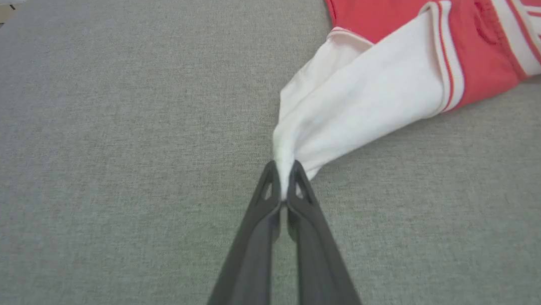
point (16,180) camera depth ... 157 mm.
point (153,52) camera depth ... 205 mm.
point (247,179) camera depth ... 150 mm.
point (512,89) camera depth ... 175 mm.
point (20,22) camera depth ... 258 mm.
